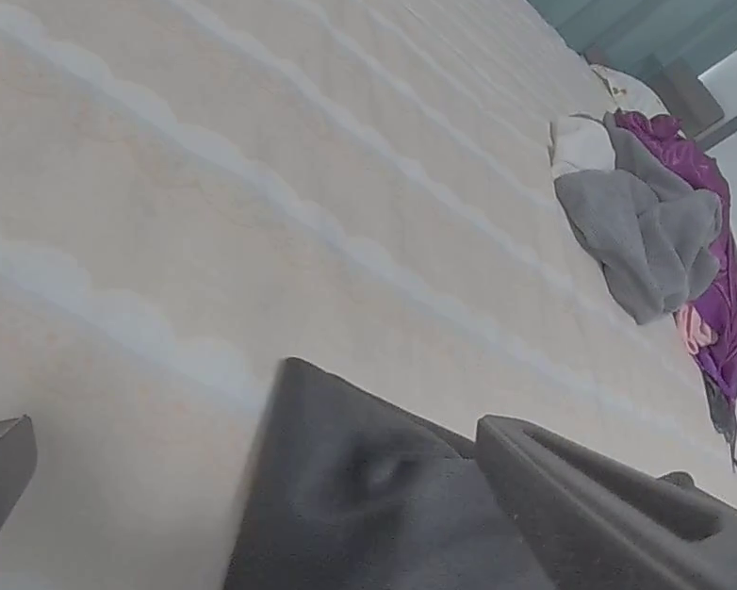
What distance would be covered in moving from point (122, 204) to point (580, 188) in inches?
15.85

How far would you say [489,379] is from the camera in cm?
24.3

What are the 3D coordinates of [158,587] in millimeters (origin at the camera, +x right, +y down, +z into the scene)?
(-47, 75, 108)

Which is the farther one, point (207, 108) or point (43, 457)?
point (207, 108)

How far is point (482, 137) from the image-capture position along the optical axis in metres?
0.366

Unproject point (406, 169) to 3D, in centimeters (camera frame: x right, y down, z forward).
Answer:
(2.2, -6.7, 26.3)

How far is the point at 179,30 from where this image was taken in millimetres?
178

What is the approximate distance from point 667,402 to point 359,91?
1.347 ft

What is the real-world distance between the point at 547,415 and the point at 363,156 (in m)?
0.171

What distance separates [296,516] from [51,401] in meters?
0.072

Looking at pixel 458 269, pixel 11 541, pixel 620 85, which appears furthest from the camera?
pixel 620 85

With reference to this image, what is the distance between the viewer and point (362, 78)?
0.271m

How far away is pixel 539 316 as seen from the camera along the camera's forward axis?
0.309 meters

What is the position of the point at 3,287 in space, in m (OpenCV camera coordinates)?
(-0.091, 0.002, 0.102)

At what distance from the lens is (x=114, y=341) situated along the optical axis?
0.396ft

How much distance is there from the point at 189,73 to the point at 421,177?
0.468ft

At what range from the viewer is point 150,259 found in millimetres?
137

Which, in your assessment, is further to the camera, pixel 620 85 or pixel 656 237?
pixel 620 85

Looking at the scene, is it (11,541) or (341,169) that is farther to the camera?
(341,169)

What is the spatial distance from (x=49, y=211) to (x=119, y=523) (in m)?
0.086

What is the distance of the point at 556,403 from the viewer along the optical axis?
282 millimetres

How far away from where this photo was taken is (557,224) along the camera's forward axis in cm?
40.2

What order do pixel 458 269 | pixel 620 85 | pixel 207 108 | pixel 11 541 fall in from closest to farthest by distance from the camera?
pixel 11 541, pixel 207 108, pixel 458 269, pixel 620 85
